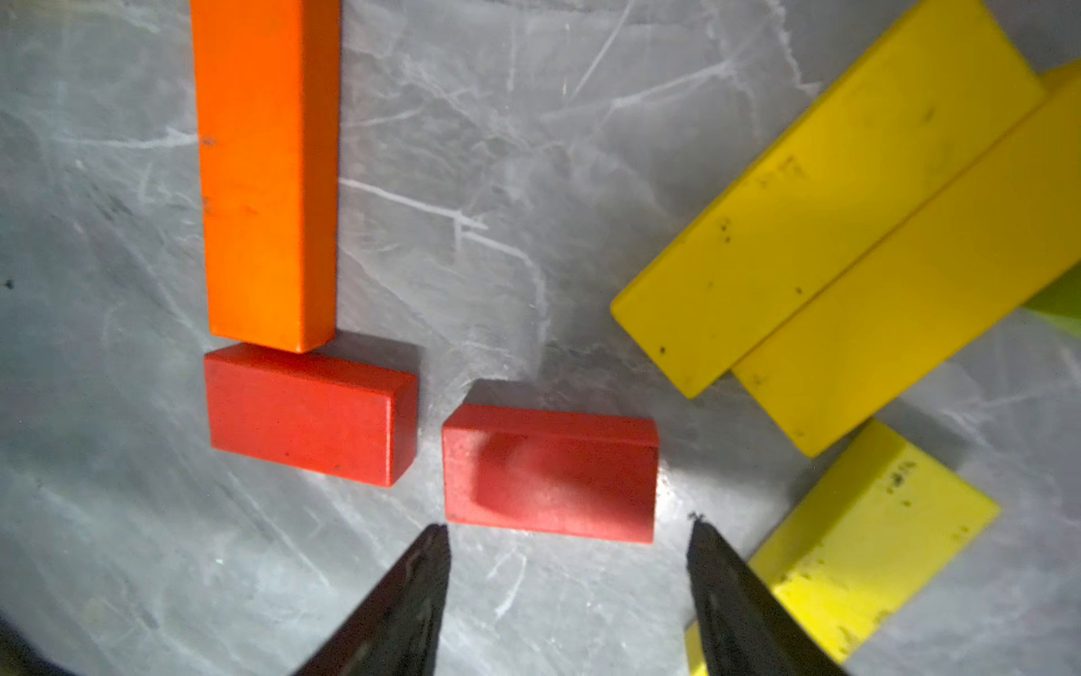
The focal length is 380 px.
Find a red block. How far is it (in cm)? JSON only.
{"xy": [304, 413], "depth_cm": 11.0}
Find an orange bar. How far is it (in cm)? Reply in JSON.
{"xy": [267, 169], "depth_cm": 9.6}
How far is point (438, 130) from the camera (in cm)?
10.3
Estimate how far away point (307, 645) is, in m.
0.150
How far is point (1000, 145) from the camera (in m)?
0.078
